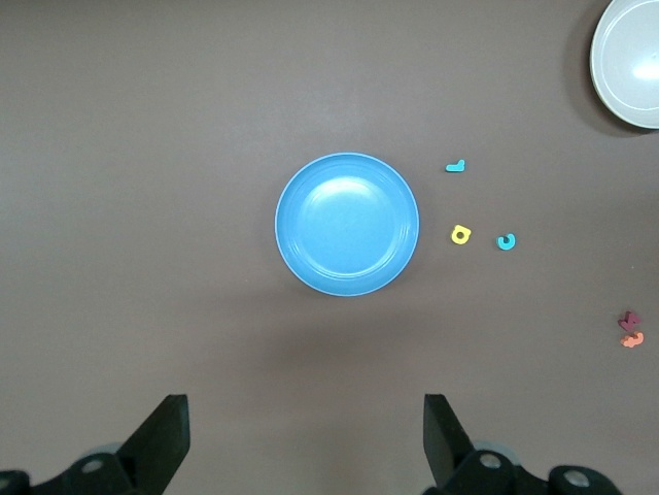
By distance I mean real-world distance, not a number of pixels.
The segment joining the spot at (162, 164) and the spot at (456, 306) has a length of 47.0 centimeters.
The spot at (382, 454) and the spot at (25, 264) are 60.6 centimeters apart.
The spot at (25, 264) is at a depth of 57.2 centimeters.
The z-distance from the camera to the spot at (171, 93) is 54.1 centimeters.
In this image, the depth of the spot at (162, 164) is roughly 55.5 centimeters.
